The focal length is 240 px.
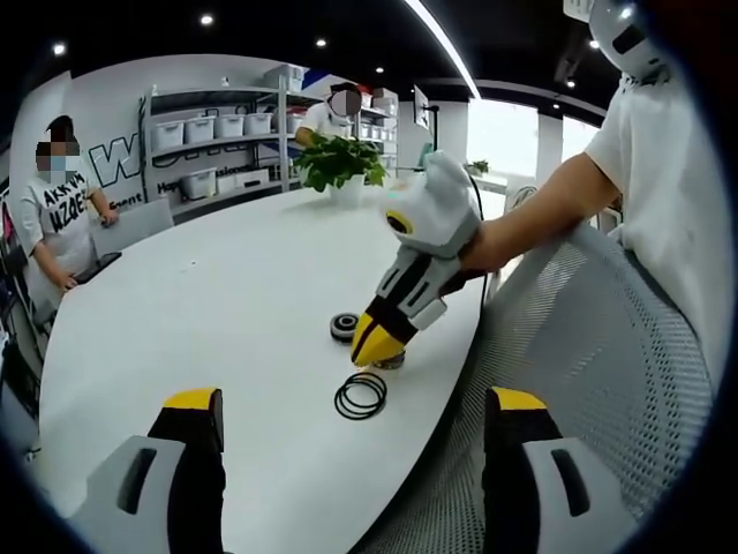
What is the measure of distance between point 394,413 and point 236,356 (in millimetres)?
198

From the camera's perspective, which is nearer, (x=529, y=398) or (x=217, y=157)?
(x=529, y=398)

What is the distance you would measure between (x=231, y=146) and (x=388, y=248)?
2.692 meters

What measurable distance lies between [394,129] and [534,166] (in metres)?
3.229

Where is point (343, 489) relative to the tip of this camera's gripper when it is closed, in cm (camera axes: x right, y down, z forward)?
(-2.1, 10.4, 2.3)

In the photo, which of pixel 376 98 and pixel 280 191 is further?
pixel 376 98

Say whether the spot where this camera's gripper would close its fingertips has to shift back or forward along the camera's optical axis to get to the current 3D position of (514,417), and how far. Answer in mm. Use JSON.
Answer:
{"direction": "back", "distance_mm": 43}

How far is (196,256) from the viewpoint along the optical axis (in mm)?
541

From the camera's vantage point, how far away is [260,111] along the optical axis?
2.311 meters

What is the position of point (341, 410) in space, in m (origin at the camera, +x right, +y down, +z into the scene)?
(-0.023, 0.122, 0.209)

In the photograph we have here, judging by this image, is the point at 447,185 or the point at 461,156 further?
the point at 461,156

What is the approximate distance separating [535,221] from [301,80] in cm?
318.2

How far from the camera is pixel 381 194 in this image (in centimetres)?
117.3

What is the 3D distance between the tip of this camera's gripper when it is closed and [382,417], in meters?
0.110

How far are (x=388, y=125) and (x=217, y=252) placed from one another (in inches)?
190.19

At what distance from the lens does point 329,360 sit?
0.265m

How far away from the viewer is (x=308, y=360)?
0.865 ft

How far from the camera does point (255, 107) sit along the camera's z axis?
220.6 cm

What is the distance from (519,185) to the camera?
4.383 m

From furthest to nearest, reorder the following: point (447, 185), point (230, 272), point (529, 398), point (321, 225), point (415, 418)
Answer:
point (321, 225), point (230, 272), point (415, 418), point (447, 185), point (529, 398)

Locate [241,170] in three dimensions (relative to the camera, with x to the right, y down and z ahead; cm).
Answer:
(-149.5, -134.5, 245.1)

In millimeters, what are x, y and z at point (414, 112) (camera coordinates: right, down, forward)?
(423, -1461, 1712)

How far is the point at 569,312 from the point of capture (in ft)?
0.602

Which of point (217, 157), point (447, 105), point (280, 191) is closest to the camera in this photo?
point (217, 157)

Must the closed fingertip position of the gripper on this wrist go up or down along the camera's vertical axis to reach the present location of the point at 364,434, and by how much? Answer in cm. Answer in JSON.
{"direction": "down", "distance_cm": 7.7}

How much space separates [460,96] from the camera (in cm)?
426.3

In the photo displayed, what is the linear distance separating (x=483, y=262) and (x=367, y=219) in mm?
578
